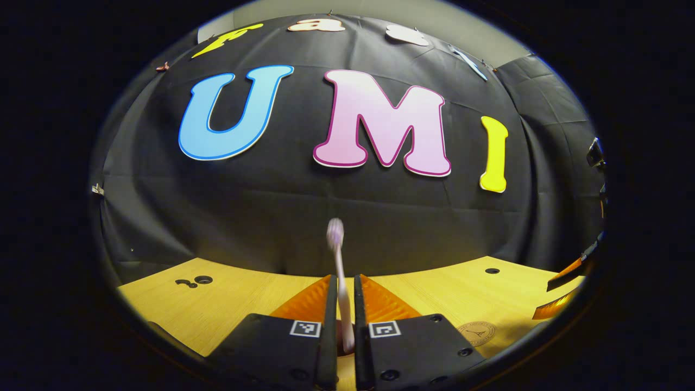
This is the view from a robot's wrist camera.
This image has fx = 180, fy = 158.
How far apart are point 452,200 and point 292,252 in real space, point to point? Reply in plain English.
distance from point 452,200 to point 292,252 is roughly 18.1 in

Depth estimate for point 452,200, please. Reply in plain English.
Looking through the camera, point 452,200 is about 16.8 in away.

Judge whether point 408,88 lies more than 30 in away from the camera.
no

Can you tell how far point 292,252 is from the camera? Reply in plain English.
Relative to the camera, point 292,252 sits at a depth of 16.0 in.

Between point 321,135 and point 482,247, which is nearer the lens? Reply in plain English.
In this photo, of point 482,247 and point 321,135, the one closer to the camera is point 321,135.

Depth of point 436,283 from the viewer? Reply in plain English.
The distance from the camera to point 436,283 comes out to 14.2 in.

